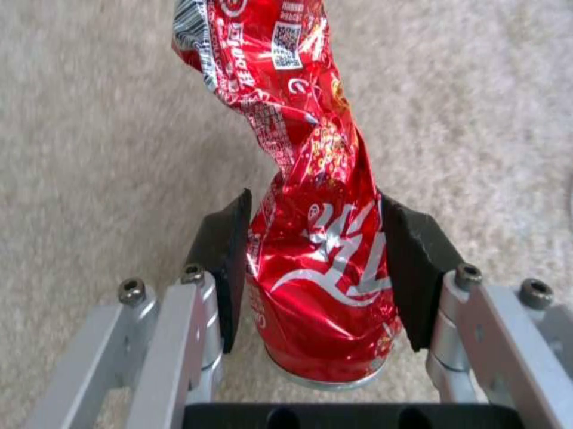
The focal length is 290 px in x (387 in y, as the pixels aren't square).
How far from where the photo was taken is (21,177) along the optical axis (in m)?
0.129

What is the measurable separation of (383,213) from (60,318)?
0.479 feet

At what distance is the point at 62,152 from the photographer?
13.5 centimetres

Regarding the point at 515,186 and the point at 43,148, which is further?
the point at 515,186

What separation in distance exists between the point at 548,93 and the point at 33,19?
1.173ft

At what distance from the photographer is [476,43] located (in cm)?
22.6

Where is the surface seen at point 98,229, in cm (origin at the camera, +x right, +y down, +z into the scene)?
(-8.9, 0.5, 13.6)

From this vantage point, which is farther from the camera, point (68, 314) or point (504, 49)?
point (504, 49)

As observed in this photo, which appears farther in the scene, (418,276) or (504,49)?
(504,49)

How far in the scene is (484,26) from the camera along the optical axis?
23.1cm

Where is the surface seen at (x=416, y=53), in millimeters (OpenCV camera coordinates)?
(91, -86, 207)

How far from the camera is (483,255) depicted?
0.674 ft

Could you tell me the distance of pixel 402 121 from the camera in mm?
196

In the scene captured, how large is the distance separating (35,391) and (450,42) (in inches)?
11.50

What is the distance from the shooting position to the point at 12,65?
13.2cm

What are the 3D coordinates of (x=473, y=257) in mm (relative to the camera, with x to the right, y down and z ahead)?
(130, 22, 203)

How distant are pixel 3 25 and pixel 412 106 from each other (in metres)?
0.226

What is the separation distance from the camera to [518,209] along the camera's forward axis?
0.221 m

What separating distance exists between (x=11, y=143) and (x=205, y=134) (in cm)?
8.4

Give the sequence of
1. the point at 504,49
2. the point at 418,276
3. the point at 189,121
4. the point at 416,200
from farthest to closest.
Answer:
the point at 504,49 → the point at 416,200 → the point at 189,121 → the point at 418,276

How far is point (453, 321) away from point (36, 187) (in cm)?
17.1

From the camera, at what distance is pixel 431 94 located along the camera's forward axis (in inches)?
8.15

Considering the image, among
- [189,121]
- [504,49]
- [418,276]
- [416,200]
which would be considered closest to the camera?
[418,276]
